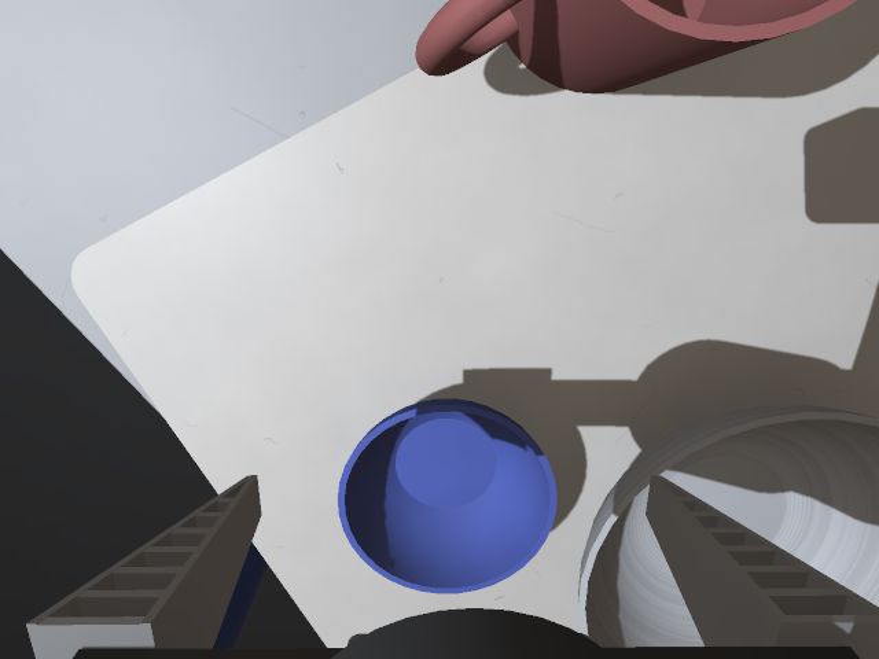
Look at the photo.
[request] Relative to the gripper's current aim, how far over and up or down is pixel (110, 26)? Measure in cm.
[reply] left 13.2 / up 13.4
[request] Give the along-axis distance from the fingertip plane to the bowl at (447, 497). Measure in cm. Digits only.
[reply] 10.7
[request] Compute the distance along the gripper's forward axis from the finger tips to the bowl at (754, 485). Measure in cm. Digits only.
[reply] 10.7
[request] To get my fingers lined up with the bowl at (754, 485), which way and how far do I move sideways? Measure in cm.
[reply] right 15.3
